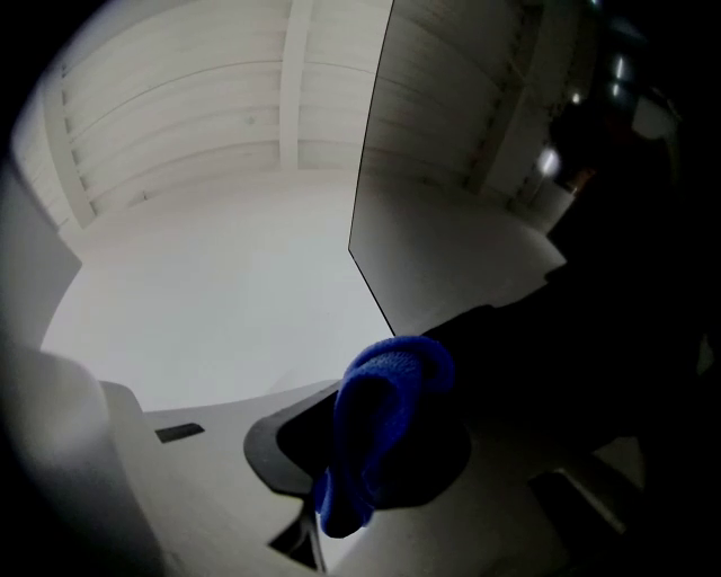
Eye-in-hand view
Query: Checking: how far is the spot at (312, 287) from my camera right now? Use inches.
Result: 10.9 inches
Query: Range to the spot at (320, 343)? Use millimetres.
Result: 219 millimetres
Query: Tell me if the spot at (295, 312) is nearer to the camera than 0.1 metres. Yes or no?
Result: no
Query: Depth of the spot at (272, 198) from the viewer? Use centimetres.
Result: 46.1 centimetres
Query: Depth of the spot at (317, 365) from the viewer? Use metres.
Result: 0.200 metres
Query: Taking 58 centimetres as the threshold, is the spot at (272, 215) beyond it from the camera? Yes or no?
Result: no
